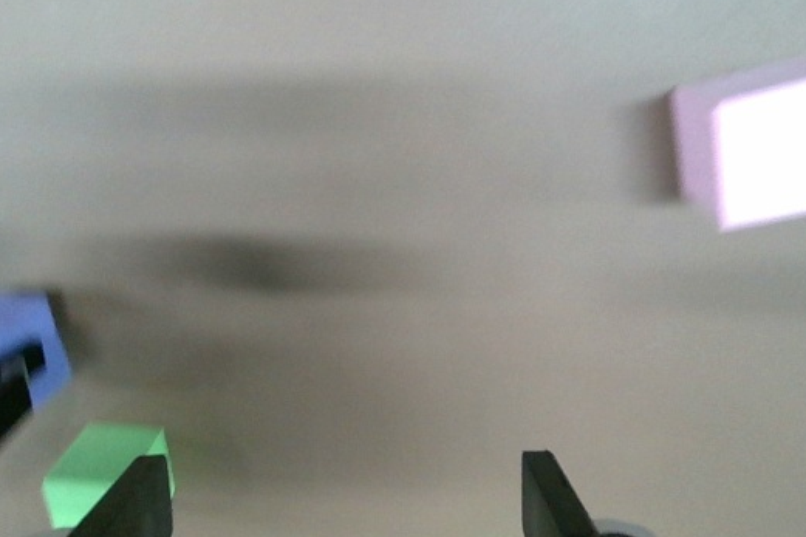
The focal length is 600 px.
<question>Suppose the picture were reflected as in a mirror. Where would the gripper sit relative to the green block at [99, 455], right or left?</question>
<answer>Left</answer>
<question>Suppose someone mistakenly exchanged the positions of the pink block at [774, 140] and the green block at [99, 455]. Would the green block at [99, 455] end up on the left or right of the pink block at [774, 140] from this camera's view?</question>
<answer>Right</answer>
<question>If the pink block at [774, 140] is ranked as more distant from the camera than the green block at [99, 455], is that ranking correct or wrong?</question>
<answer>Wrong</answer>
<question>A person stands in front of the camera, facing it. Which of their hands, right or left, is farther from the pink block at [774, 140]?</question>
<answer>Right</answer>
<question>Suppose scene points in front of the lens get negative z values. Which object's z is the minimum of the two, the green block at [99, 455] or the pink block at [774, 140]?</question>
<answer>The green block</answer>
